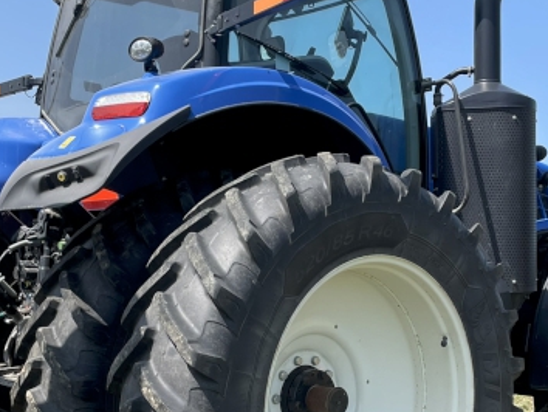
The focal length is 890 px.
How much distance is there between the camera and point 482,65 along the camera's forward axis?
4597 mm

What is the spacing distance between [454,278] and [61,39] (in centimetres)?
234

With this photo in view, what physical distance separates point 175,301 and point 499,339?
1.35 m

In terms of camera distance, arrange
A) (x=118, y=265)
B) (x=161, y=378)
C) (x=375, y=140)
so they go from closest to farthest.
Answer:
(x=161, y=378) → (x=118, y=265) → (x=375, y=140)

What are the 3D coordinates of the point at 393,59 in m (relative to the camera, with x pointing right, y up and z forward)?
(0.59, 0.71, 4.47)

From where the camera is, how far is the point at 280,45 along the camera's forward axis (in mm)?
3878

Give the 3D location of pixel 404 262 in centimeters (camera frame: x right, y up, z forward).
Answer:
(46, -20, 309)

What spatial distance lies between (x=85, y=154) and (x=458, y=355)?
1532mm

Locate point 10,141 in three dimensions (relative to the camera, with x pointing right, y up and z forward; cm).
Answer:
(-104, 25, 360)

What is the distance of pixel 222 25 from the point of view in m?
3.53

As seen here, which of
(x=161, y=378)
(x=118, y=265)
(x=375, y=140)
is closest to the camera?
(x=161, y=378)

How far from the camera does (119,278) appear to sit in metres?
2.93

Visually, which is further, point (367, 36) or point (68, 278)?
point (367, 36)

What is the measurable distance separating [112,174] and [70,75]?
1870 millimetres

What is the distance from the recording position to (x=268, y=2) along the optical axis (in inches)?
128

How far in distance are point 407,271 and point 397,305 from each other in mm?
233

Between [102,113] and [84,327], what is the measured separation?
0.69 metres

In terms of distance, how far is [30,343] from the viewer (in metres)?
2.89

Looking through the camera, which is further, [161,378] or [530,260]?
[530,260]

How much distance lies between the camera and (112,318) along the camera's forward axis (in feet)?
9.33

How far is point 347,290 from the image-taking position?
129 inches

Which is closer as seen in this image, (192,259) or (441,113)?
(192,259)

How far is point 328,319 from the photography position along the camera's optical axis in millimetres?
3222
